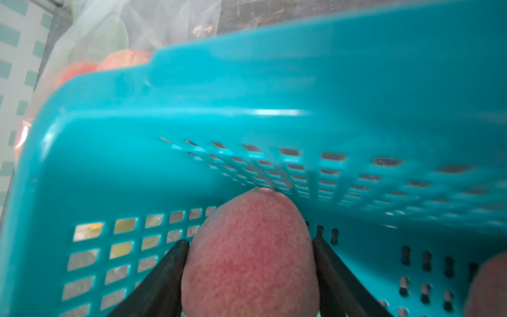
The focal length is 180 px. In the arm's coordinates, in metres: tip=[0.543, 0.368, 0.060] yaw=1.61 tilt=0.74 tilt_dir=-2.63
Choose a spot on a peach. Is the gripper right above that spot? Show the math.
Peach: pixel (249, 264)
Where the gripper would land: (250, 254)
Gap right in the picture ≈ 0.009 m
Gap up in the picture ≈ 0.005 m (measured parallel to the ground, though from here the point appears below the landing spot)
Picture right, in the arm's axes = (cos(yaw), sin(yaw)) = (cos(1.61), sin(1.61)) = (-0.039, 0.999)
Picture up, in the arm's axes = (-sin(yaw), cos(yaw)) = (-0.999, -0.039)
Move = gap right * picture right + gap up * picture up = 0.009 * (-0.039, 0.999) + 0.005 * (-0.999, -0.039) = (-0.005, 0.009) m
New position = tip + move = (0.543, 0.368) + (-0.005, 0.009) = (0.538, 0.377) m
Distance to move = sqrt((-0.005)^2 + 0.009^2) = 0.010 m
Lined up (within 0.02 m)? 0.010 < 0.02, so yes
